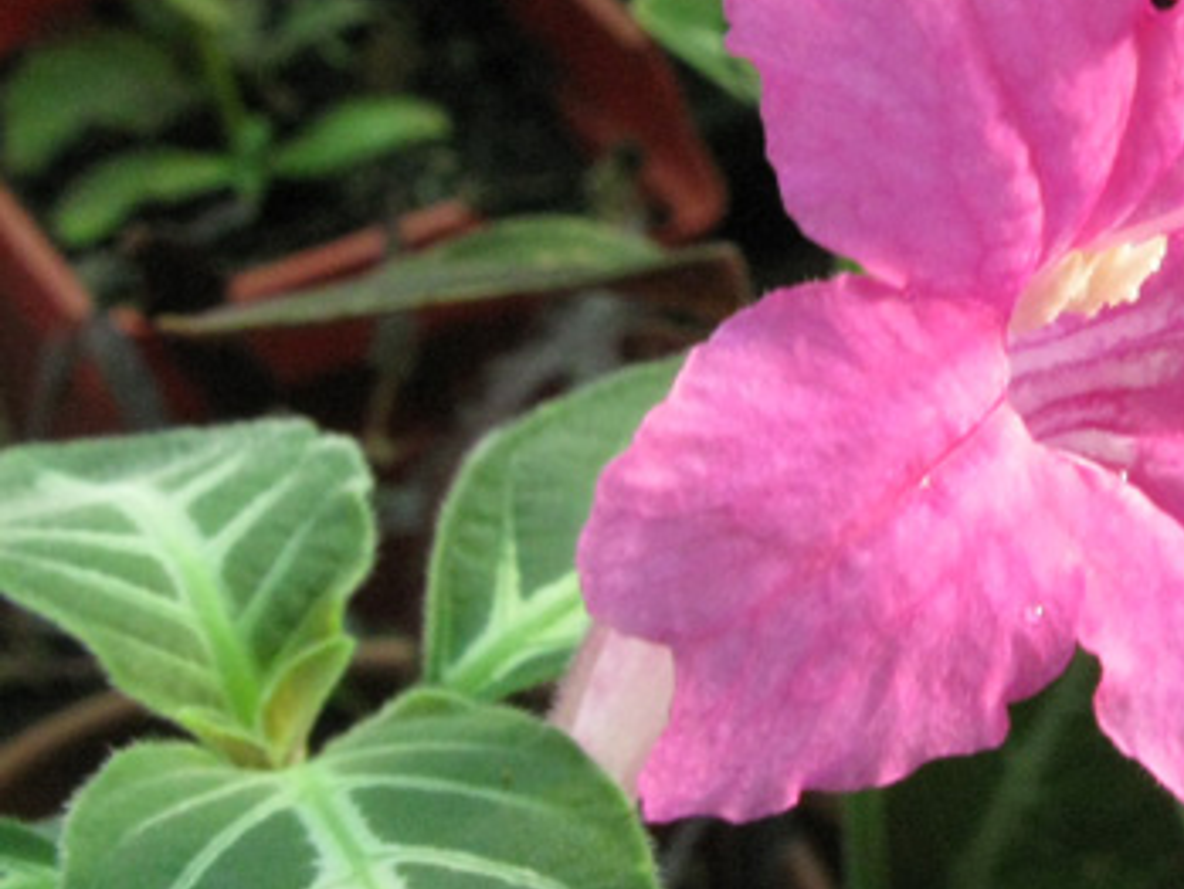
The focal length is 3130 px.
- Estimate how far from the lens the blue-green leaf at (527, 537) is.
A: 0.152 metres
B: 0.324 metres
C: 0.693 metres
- A: 0.152 metres
